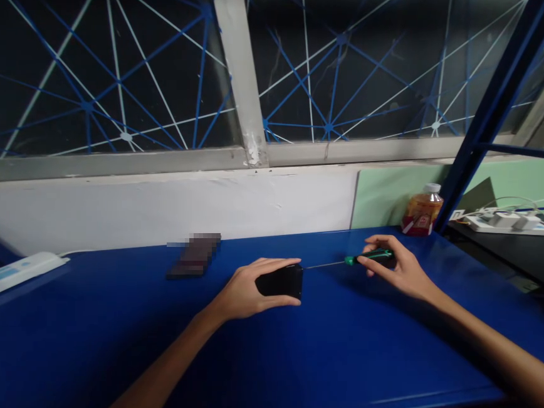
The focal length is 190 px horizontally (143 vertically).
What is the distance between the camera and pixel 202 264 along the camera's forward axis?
1.500ft

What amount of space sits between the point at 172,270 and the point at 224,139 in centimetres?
40.8

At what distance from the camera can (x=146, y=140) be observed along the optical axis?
487 mm

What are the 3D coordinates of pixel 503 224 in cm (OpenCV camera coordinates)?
(59.9, 7.1, 42.5)

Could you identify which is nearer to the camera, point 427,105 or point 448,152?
point 427,105

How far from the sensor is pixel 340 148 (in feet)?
1.670

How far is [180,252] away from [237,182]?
24.5cm

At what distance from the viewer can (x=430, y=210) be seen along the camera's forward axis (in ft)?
1.340

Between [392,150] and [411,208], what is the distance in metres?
0.227

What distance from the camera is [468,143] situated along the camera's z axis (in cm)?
35.8

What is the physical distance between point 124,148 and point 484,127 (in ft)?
2.593

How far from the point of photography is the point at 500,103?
0.307 metres

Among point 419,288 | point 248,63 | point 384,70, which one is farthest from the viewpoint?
point 384,70

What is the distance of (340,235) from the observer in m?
0.558

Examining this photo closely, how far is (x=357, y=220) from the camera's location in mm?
530

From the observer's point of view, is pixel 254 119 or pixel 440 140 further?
pixel 440 140

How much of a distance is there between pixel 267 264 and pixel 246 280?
4.1cm

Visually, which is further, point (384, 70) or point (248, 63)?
point (384, 70)

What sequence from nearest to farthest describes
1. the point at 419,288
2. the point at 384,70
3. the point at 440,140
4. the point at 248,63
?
the point at 419,288, the point at 248,63, the point at 384,70, the point at 440,140

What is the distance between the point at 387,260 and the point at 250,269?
0.691 ft

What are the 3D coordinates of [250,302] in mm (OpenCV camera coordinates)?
(-26, 169, 261)

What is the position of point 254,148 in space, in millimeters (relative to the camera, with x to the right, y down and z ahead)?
(-40, -178, 473)

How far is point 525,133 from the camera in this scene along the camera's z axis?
457 mm
